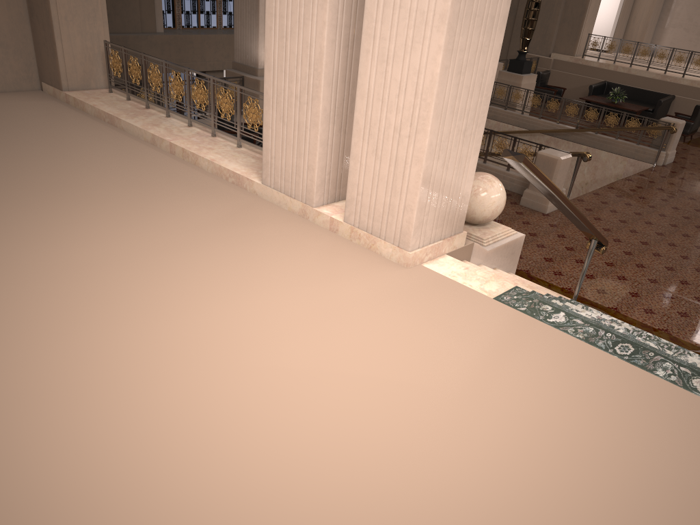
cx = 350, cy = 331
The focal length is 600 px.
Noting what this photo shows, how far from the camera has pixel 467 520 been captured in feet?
8.32

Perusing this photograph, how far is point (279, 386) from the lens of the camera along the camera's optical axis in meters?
3.18

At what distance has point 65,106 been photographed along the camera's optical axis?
7.56 metres

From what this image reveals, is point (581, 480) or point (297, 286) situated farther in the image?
point (297, 286)

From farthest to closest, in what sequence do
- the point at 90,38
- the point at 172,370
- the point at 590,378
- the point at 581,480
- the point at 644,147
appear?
the point at 644,147 > the point at 90,38 > the point at 590,378 > the point at 172,370 > the point at 581,480

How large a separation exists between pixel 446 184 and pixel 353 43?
132cm

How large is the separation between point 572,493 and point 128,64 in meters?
7.13

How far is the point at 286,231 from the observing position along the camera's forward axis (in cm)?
492

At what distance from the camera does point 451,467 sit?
110 inches

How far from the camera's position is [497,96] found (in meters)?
14.3

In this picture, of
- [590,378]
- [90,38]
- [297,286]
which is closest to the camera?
[590,378]

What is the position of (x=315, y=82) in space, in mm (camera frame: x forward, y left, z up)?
(4602, 264, 1905)

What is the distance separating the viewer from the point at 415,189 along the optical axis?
14.0 feet

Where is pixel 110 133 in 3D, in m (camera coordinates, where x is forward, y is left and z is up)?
(6.75, 2.68, 2.22)

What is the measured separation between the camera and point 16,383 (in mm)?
2998

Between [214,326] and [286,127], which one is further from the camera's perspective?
[286,127]

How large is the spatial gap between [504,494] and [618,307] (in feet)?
14.8

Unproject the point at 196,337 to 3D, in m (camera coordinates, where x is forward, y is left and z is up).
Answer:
(3.49, 0.89, -0.03)

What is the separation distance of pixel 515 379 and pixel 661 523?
107 centimetres

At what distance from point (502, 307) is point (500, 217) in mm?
4658

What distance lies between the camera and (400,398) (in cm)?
319

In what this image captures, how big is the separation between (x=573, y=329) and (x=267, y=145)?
9.81ft

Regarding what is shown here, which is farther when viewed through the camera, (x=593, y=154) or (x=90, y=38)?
(x=593, y=154)
